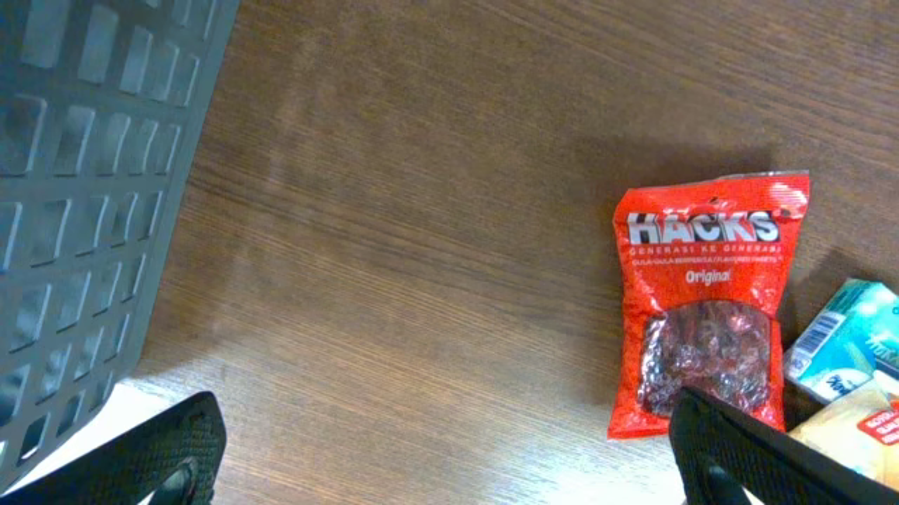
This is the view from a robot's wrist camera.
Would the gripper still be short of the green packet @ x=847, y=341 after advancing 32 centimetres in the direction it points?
Nope.
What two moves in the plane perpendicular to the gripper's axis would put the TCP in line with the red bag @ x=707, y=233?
In the end effector's frame, pointing the fingers straight at the red bag @ x=707, y=233 calls for a shift of 5.9 inches to the right and 1.3 inches down.
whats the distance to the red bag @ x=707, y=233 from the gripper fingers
Looks like 9.0 inches.
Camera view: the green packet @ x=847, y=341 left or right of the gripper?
Pretty sure it's right.
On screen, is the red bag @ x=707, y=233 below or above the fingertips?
In the image, the red bag @ x=707, y=233 is above the fingertips.
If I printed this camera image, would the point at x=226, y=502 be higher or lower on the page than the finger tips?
The point at x=226, y=502 is lower in the camera image.
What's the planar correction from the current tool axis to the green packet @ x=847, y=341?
Shift 9.4 inches to the right and 3.8 inches down.
